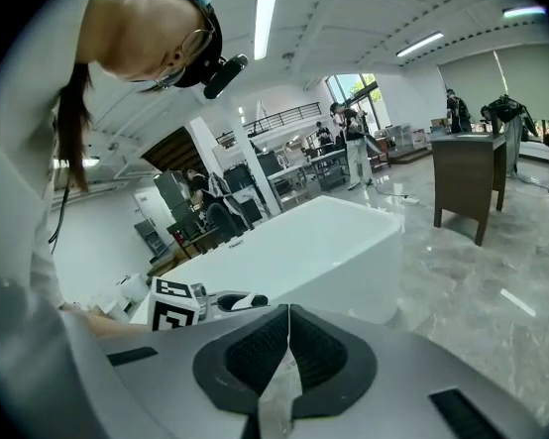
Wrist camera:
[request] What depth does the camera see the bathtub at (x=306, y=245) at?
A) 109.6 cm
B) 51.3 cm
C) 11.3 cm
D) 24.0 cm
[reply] A
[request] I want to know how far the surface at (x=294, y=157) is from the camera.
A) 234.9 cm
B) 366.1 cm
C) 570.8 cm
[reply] B
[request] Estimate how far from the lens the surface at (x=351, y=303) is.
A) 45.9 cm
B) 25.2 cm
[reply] A
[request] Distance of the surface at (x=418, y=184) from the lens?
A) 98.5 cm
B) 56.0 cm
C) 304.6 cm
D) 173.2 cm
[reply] D
